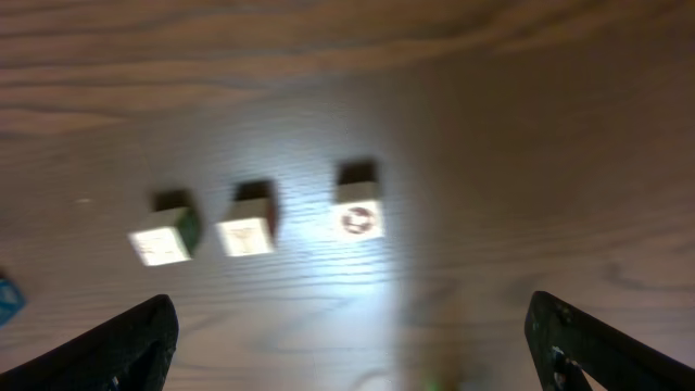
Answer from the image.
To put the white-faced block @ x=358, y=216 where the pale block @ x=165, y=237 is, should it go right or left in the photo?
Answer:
Left
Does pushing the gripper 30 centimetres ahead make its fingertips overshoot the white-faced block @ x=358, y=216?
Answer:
Yes
